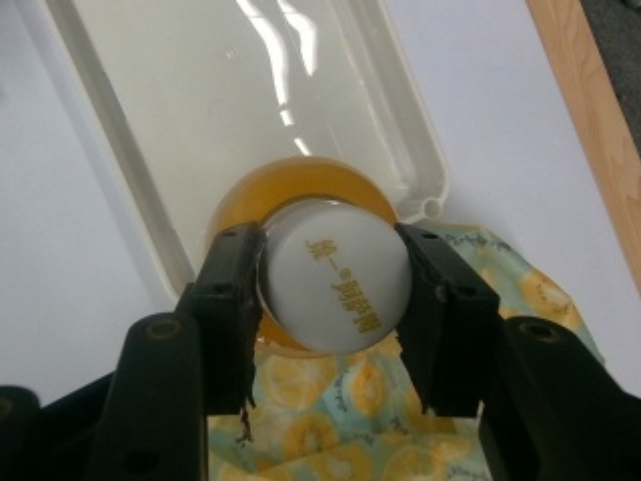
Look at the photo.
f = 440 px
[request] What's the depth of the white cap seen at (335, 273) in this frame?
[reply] approximately 9.3 cm
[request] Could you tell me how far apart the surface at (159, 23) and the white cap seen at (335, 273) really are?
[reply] approximately 27.5 cm
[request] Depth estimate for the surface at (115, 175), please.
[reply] approximately 28.4 cm
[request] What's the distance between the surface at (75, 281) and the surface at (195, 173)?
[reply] approximately 10.9 cm
